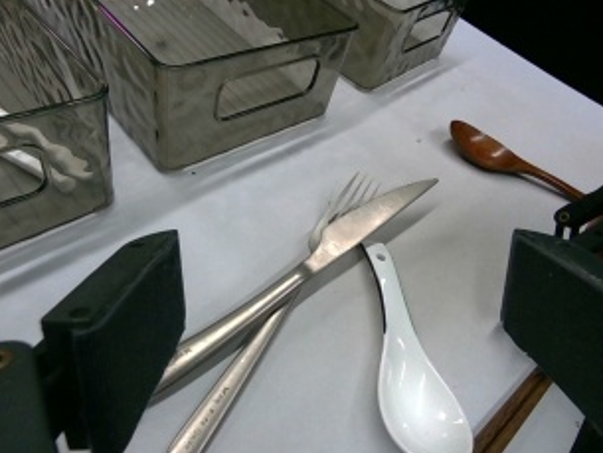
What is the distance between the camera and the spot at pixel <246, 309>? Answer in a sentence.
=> I'd estimate 21.9 centimeters.
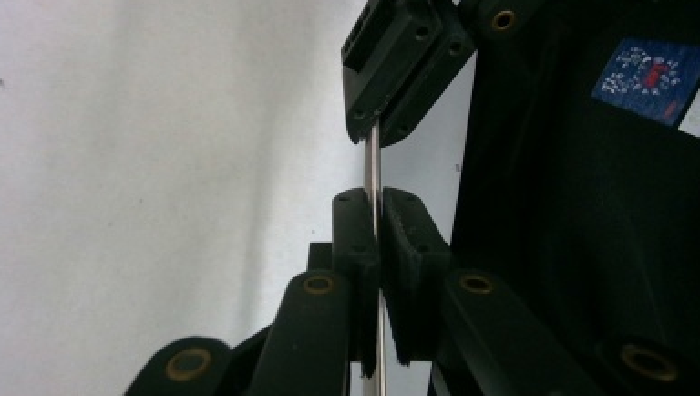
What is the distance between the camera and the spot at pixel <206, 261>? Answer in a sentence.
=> I'd estimate 16.1 centimeters.
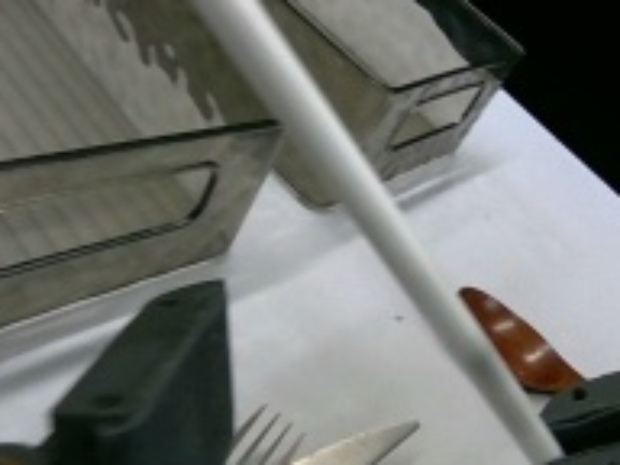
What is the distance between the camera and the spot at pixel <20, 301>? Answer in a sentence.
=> I'd estimate 23.3 centimeters.
